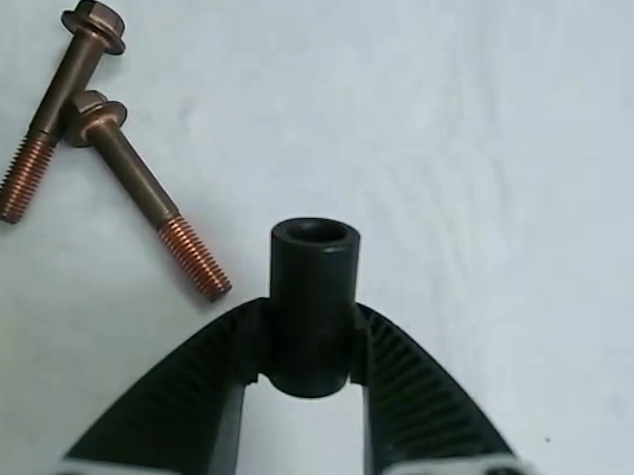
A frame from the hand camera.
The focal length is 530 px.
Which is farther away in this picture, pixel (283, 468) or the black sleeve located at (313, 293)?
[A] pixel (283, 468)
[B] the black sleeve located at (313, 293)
[A]

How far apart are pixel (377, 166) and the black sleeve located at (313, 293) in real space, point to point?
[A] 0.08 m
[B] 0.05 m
[A]

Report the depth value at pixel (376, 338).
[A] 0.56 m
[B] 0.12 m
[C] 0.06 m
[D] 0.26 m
[B]

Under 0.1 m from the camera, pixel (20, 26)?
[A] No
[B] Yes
[A]

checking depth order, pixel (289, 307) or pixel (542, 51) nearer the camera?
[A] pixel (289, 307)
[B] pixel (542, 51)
[A]

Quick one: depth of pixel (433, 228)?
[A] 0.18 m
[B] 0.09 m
[A]

